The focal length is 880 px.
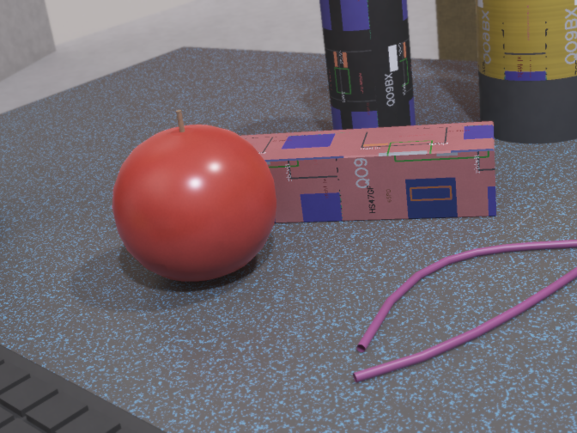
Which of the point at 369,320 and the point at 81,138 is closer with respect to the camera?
the point at 369,320

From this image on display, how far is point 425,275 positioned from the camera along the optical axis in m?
0.405

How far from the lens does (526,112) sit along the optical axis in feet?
1.773

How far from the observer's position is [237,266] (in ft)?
1.365

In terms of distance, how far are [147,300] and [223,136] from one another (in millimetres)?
86

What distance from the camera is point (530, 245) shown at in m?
0.416

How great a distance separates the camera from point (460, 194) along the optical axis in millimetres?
455

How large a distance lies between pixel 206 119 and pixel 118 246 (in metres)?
0.223

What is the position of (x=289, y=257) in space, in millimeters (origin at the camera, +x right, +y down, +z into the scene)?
(1, 20, 444)

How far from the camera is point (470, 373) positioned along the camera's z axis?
33.4 cm

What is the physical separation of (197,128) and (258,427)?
15.6cm

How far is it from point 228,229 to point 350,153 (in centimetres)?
9.7

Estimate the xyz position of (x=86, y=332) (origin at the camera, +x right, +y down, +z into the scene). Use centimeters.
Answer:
(-9.1, 5.3, 39.8)

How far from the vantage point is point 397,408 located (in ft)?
1.047

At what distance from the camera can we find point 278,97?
2.346ft

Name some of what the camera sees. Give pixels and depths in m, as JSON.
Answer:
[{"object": "box", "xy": [382, 173], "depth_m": 0.459}]

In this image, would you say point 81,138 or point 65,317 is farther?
point 81,138
